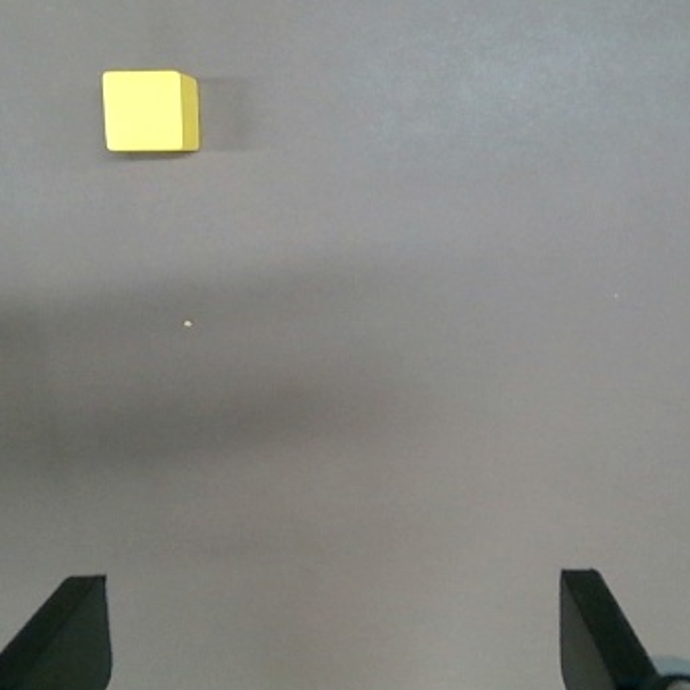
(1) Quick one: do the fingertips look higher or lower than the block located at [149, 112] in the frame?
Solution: lower
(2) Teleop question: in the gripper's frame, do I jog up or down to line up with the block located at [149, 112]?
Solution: up
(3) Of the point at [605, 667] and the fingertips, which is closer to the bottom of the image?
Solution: the point at [605, 667]
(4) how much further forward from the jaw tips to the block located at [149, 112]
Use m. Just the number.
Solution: 0.343
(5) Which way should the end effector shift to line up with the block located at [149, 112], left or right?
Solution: left
